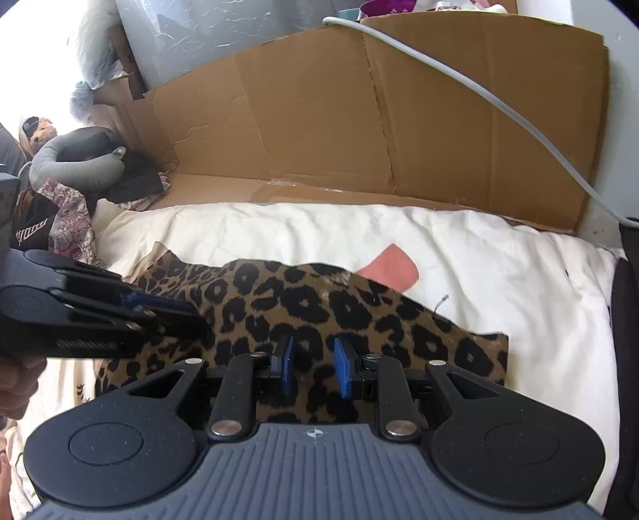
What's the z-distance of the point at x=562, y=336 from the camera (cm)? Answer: 16 cm
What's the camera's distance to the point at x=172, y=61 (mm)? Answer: 405 mm
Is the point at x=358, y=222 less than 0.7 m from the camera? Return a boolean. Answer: True
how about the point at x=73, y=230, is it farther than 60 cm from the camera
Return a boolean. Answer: False
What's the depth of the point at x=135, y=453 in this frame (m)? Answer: 0.04 m
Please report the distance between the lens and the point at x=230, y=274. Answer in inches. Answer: 8 in
